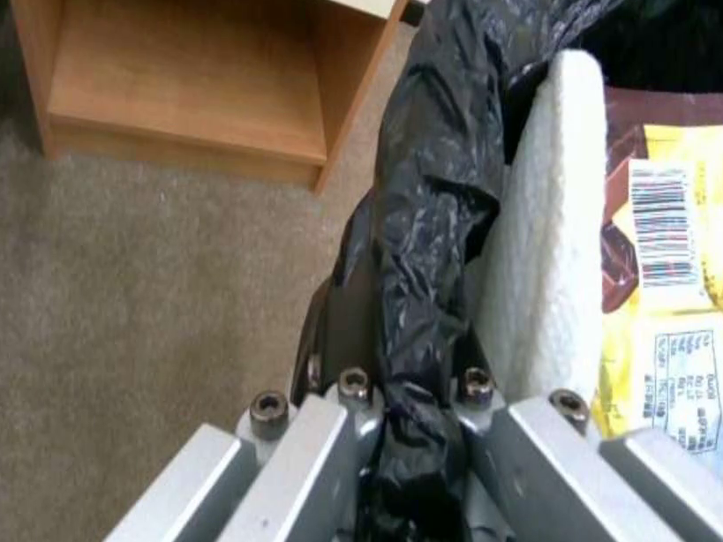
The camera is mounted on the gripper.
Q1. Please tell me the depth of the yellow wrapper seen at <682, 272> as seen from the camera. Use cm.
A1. approximately 15.0 centimeters

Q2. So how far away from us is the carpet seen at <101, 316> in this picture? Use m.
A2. approximately 0.516 meters

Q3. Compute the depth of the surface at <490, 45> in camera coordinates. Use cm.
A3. approximately 12.3 centimeters

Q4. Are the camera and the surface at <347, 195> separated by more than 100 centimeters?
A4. no

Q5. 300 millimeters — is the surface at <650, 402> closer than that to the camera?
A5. yes

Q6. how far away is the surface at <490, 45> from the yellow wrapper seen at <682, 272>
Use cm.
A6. approximately 9.2 centimeters

